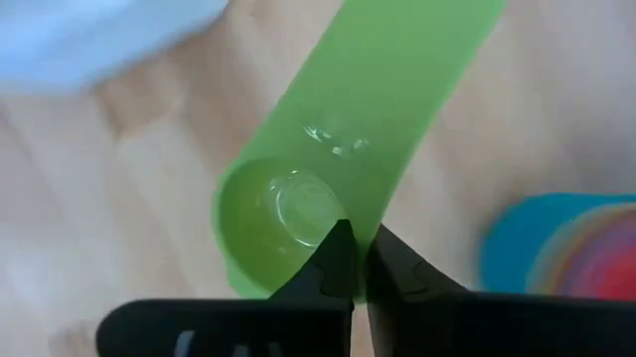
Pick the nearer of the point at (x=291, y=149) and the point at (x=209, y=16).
point at (x=291, y=149)
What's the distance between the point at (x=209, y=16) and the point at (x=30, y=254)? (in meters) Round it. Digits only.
0.16
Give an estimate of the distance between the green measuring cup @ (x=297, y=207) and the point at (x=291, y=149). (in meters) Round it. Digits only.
0.02
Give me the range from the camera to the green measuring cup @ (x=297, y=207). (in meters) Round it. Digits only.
0.10
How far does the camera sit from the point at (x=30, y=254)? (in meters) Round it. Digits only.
0.17
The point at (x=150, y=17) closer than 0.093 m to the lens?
No.
